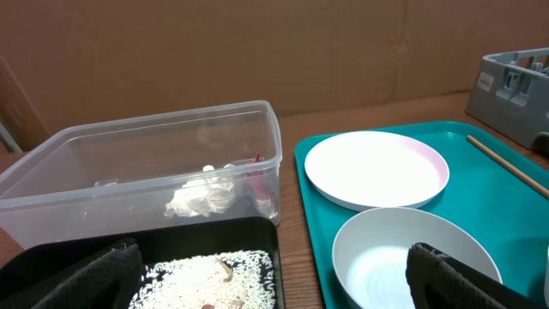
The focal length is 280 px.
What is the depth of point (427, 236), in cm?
25.7
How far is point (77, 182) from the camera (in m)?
0.415
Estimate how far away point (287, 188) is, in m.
0.389
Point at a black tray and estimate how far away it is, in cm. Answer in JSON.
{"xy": [176, 243], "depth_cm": 28.8}
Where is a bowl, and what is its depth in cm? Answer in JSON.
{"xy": [372, 168], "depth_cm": 39.9}
